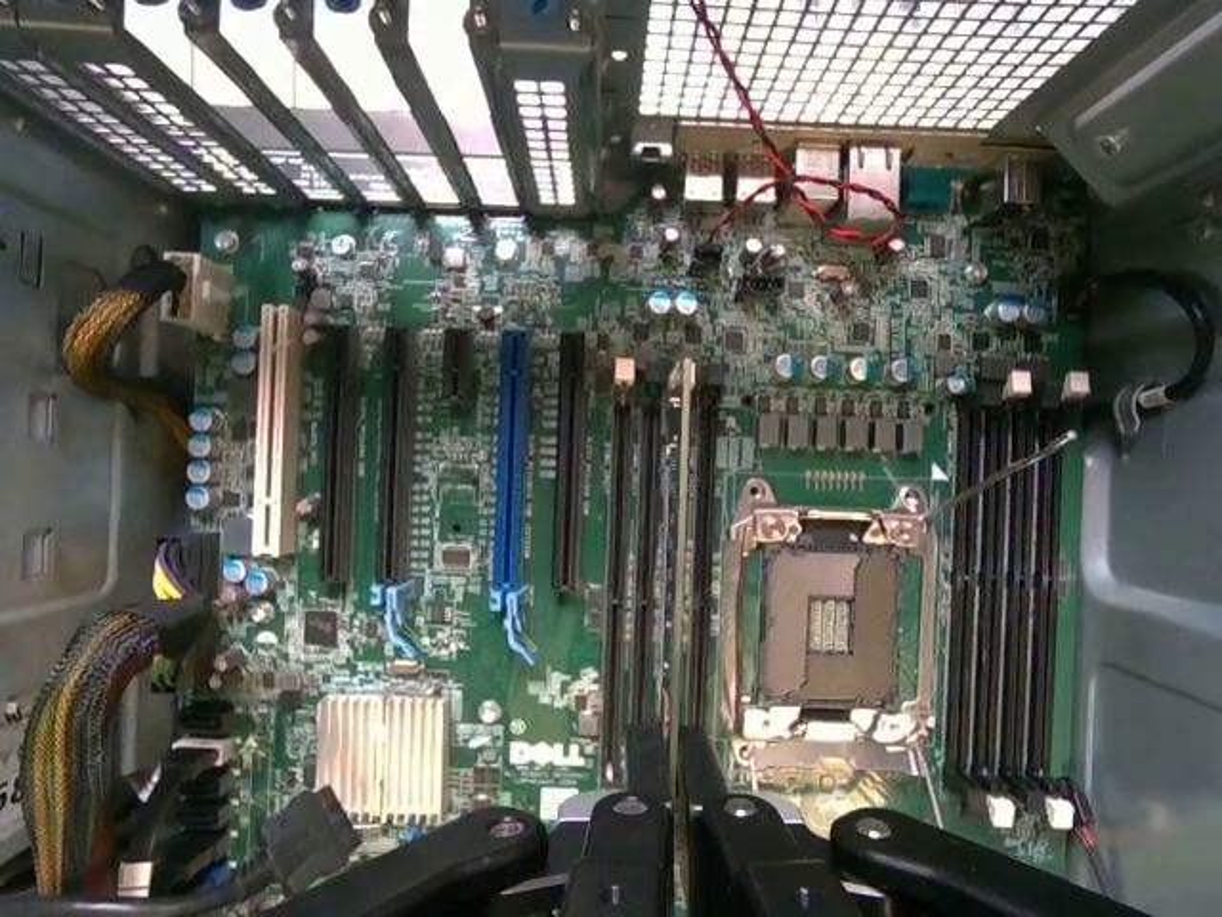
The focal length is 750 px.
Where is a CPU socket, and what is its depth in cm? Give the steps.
Location: (831, 619)
Edge pixels: (822, 760), (832, 510)
Span in the image = sqrt((832 - 822)^2 + (760 - 510)^2) = 250 px
Actual span ≈ 8.8 cm
Distance = focal length * actual span / span in the image = 750 * 8.8 / 250 = 26.4 cm
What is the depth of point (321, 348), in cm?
26.6
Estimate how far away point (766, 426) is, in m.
0.267
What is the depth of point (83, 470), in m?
0.224
